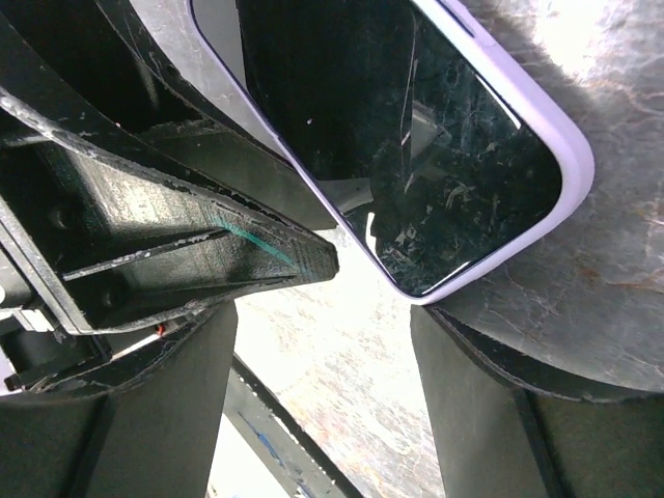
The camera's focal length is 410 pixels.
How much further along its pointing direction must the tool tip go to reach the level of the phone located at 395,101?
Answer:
1.9cm
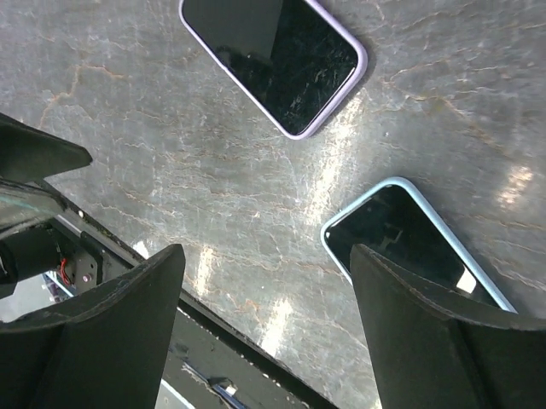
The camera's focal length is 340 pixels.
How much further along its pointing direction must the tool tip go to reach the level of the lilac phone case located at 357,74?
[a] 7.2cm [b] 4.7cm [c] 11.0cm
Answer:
c
